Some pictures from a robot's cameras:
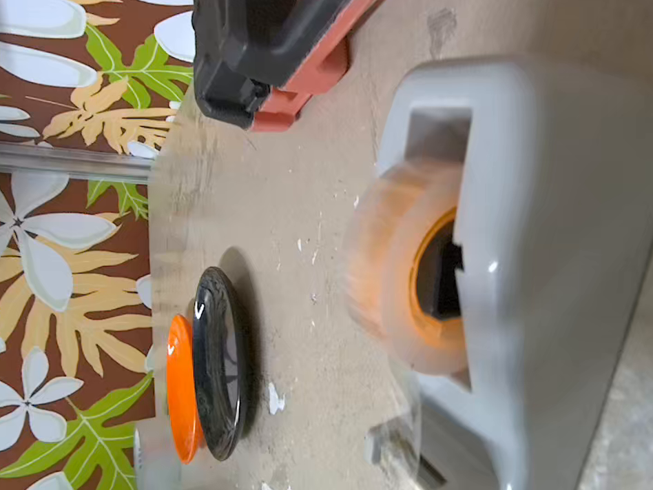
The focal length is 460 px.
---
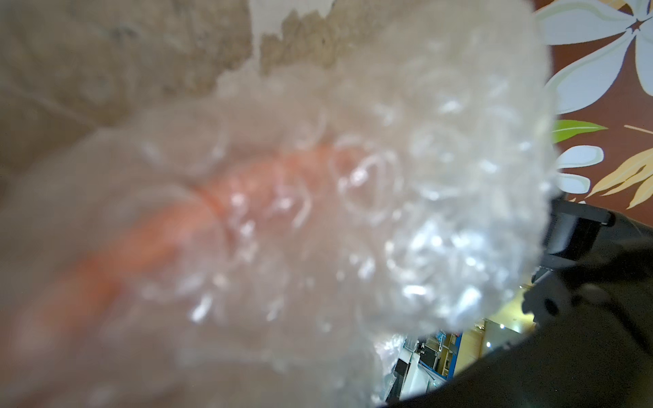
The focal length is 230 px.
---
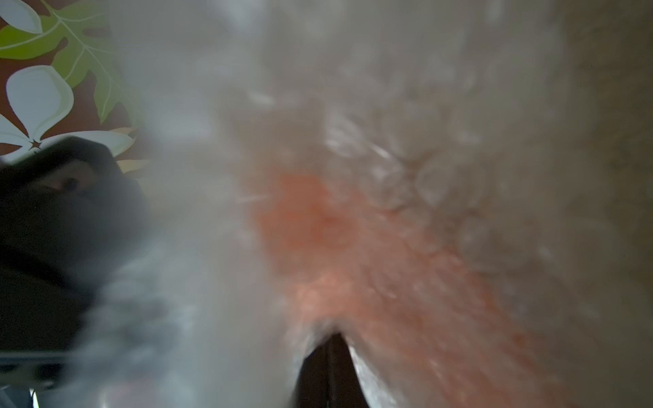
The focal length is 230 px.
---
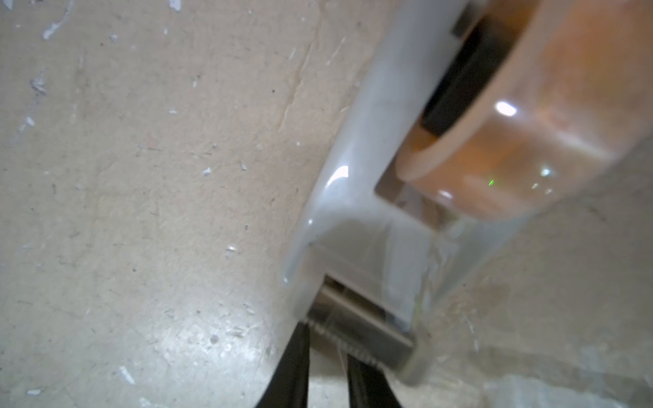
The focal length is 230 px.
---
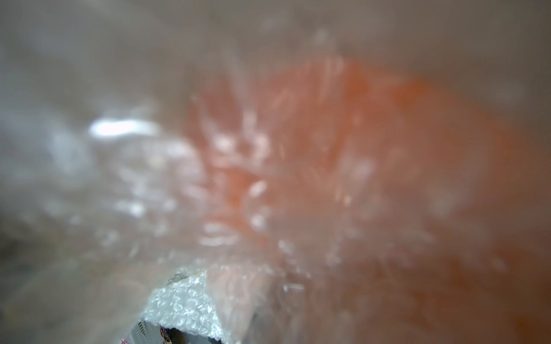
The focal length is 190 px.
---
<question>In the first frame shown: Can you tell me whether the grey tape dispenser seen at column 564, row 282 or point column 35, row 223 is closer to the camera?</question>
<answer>The grey tape dispenser seen at column 564, row 282.</answer>
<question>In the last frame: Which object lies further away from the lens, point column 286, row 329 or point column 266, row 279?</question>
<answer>Point column 266, row 279.</answer>
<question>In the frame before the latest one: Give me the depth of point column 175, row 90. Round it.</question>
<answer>About 0.09 meters.</answer>
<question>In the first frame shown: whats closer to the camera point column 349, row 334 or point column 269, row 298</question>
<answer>Point column 349, row 334.</answer>
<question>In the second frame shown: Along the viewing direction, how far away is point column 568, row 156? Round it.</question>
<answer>About 0.47 meters.</answer>
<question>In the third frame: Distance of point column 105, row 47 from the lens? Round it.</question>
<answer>About 0.45 meters.</answer>
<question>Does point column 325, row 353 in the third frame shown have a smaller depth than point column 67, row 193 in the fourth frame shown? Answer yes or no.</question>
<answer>Yes.</answer>
